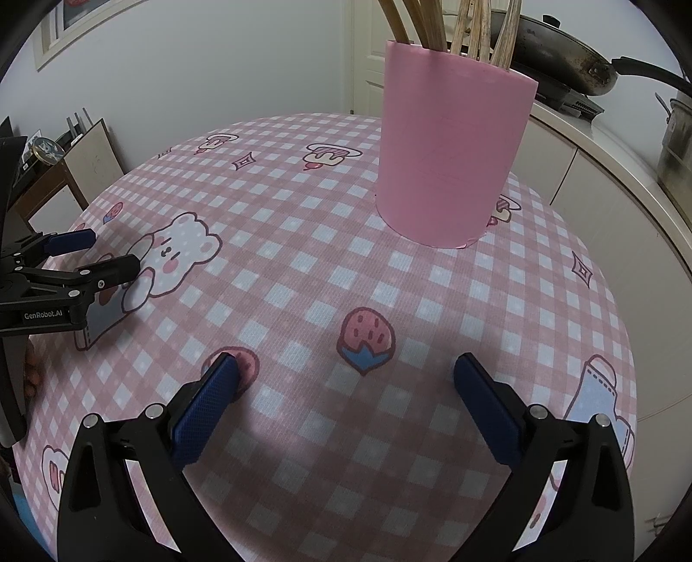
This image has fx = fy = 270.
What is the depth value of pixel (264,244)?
0.154 metres

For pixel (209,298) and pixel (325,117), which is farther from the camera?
pixel (325,117)

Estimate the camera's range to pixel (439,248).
0.151 metres

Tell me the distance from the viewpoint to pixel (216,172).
0.210 metres

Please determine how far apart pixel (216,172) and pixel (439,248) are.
0.199 metres

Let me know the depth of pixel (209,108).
1.053 metres

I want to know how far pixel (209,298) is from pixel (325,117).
0.258 metres

